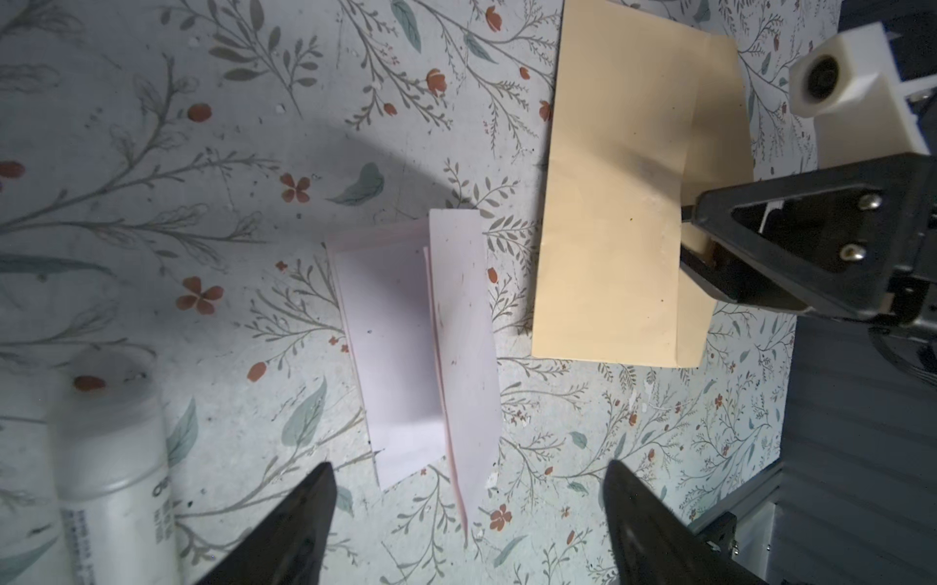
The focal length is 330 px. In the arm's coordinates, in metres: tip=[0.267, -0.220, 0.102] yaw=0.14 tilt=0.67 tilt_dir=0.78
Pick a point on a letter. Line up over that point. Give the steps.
Letter: at (406, 343)
Spot straight below the gripper: (372, 385)
Error right in the picture ≈ 0.019 m
Error up in the picture ≈ 0.018 m
Picture right, in the arm's axes = (cos(yaw), sin(yaw)) = (cos(0.14), sin(0.14)) = (0.990, 0.140)
Picture up, in the arm's axes = (-sin(yaw), cos(yaw)) = (-0.140, 0.990)
Move = error right * picture right + error up * picture up = 0.019 * (0.990, 0.140) + 0.018 * (-0.140, 0.990) = (0.016, 0.020) m
Goal = tip + move = (0.267, -0.220) + (0.016, 0.020) = (0.283, -0.200) m
Distance to move = sqrt(0.016^2 + 0.020^2) = 0.026 m
Lined up before the move (within 0.02 m)? 0.026 >= 0.02, so no
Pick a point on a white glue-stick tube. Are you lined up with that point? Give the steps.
White glue-stick tube: at (112, 455)
Spot straight below the gripper: (372, 385)
Error right in the picture ≈ -0.090 m
Error up in the picture ≈ 0.003 m
Picture right, in the arm's axes = (cos(yaw), sin(yaw)) = (cos(0.14), sin(0.14)) = (0.990, 0.140)
Picture up, in the arm's axes = (-sin(yaw), cos(yaw)) = (-0.140, 0.990)
Move = error right * picture right + error up * picture up = -0.090 * (0.990, 0.140) + 0.003 * (-0.140, 0.990) = (-0.090, -0.010) m
Goal = tip + move = (0.267, -0.220) + (-0.090, -0.010) = (0.177, -0.230) m
Distance to move = sqrt((-0.090)^2 + (-0.010)^2) = 0.091 m
Lined up (within 0.02 m)? 0.091 >= 0.02, so no
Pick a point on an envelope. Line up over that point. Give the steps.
Envelope: at (619, 203)
Spot straight below the gripper: (372, 385)
Error right in the picture ≈ 0.155 m
Error up in the picture ≈ 0.094 m
Picture right, in the arm's axes = (cos(yaw), sin(yaw)) = (cos(0.14), sin(0.14)) = (0.990, 0.140)
Picture up, in the arm's axes = (-sin(yaw), cos(yaw)) = (-0.140, 0.990)
Move = error right * picture right + error up * picture up = 0.155 * (0.990, 0.140) + 0.094 * (-0.140, 0.990) = (0.140, 0.115) m
Goal = tip + move = (0.267, -0.220) + (0.140, 0.115) = (0.407, -0.105) m
Distance to move = sqrt(0.140^2 + 0.115^2) = 0.181 m
Lined up before the move (within 0.02 m)? 0.181 >= 0.02, so no
